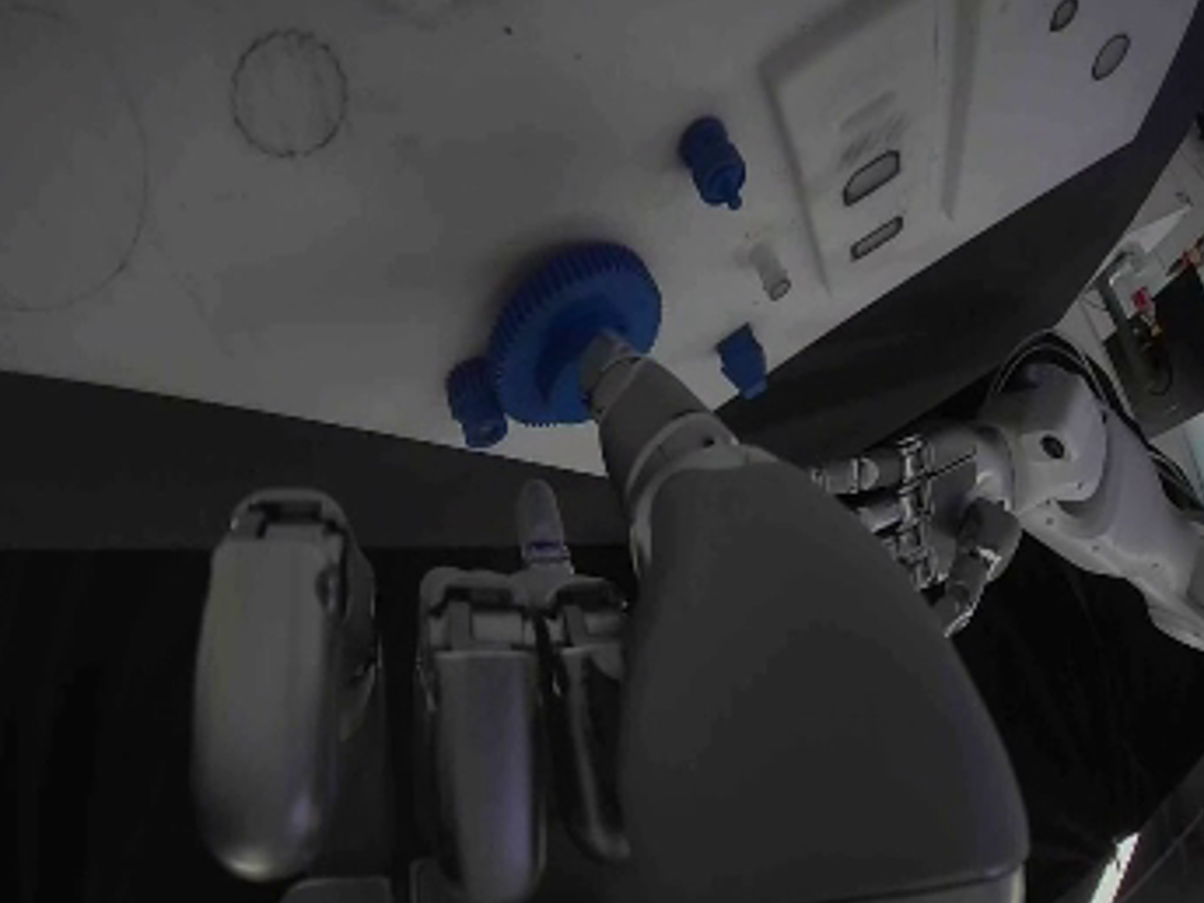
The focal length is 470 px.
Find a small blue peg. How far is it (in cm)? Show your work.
Pixel: (719, 159)
Edges: (693, 121), (737, 209)
Span in the image = √((737 − 693)² + (209 − 121)²) = 98 px
Real span ≈ 2.3 cm
Depth = focal length × real span / span in the image = 470 × 2.3 / 98 = 11.0 cm
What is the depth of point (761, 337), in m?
0.232
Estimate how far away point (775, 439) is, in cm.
41.1
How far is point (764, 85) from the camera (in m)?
0.103
